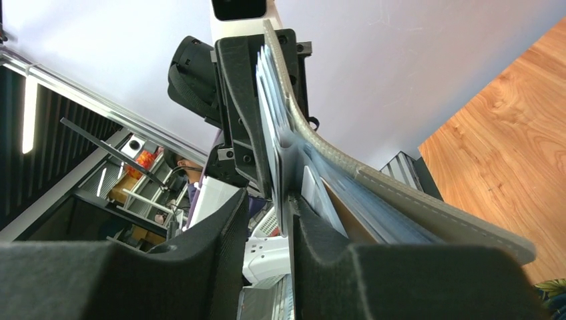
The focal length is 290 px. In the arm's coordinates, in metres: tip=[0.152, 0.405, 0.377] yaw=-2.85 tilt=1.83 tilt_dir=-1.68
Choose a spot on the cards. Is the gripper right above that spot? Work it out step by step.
Cards: pixel (273, 113)
Spot straight below the gripper: below the picture
Offset right in the picture ≈ 0.037 m
Offset up in the picture ≈ -0.001 m
Picture right, in the arm's axes = (cos(yaw), sin(yaw)) = (cos(-2.85), sin(-2.85)) = (-0.958, -0.287)
Picture up, in the arm's axes = (-sin(yaw), cos(yaw)) = (0.287, -0.958)
Move = offset right × picture right + offset up × picture up = 0.037 × (-0.958, -0.287) + (-0.001) × (0.287, -0.958) = (-0.036, -0.010) m
Goal = tip + move = (0.152, 0.405) + (-0.036, -0.010) = (0.116, 0.395) m
Distance to move = √((-0.036)² + (-0.010)²) = 0.037 m
Lined up (within 0.02 m)? 0.037 ≥ 0.02, so no
